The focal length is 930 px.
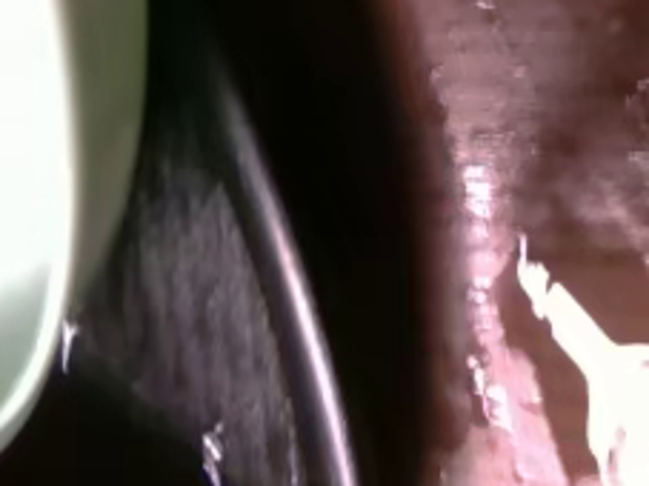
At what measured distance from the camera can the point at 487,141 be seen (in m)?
0.11

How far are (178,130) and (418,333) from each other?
42 millimetres

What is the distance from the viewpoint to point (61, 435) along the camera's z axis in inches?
6.31

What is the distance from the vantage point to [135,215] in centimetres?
13.4

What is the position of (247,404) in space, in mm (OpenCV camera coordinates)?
(-11, 24, 140)

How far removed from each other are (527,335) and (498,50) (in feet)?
0.12

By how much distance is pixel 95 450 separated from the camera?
6.24 inches

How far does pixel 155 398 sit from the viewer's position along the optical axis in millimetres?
148

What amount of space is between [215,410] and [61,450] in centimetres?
3.4

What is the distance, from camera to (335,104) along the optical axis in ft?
0.38

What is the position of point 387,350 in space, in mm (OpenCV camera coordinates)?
(9, 15, 130)

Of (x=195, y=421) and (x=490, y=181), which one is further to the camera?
(x=195, y=421)

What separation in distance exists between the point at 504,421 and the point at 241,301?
0.131 feet

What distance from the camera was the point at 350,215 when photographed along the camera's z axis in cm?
12.3

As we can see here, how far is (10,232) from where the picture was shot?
142 millimetres

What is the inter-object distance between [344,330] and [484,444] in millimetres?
25

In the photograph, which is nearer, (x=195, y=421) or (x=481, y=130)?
(x=481, y=130)

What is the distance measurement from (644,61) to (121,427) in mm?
100

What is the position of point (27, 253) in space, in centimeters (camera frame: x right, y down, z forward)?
(-4.2, 0.1, 14.2)

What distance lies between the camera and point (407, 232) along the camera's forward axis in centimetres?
12.0
